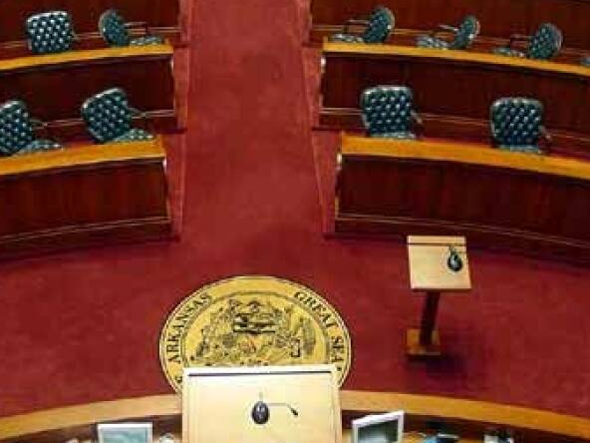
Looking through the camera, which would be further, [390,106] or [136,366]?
[390,106]

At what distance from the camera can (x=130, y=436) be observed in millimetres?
4269

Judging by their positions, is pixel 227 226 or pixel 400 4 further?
pixel 400 4

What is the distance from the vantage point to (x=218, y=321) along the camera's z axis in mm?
5689

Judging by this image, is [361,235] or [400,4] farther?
[400,4]

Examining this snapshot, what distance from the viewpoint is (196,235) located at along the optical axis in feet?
20.8

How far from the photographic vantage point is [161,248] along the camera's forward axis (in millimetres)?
6265

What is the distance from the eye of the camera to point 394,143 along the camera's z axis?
6134 millimetres

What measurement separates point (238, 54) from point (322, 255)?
275 cm

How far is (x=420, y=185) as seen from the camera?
20.2ft

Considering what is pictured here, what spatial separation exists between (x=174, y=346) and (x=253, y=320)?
0.54 meters

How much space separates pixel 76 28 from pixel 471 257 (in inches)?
170

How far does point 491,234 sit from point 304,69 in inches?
104

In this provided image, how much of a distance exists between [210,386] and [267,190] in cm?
276

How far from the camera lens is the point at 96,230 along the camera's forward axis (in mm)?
6211

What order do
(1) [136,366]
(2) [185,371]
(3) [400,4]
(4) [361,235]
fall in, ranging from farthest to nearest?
(3) [400,4], (4) [361,235], (1) [136,366], (2) [185,371]

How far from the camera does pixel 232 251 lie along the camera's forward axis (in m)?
6.23

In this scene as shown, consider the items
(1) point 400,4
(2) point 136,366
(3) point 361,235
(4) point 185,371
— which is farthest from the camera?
(1) point 400,4

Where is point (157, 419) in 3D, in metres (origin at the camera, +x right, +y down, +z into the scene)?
(-0.71, 1.02, 4.52)

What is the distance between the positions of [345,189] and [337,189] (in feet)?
0.32

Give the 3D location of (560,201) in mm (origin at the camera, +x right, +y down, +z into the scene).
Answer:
(1802, -140, 6086)

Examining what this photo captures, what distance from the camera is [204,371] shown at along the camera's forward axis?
4.23 metres

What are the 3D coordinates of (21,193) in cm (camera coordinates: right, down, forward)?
(-187, -19, 591)
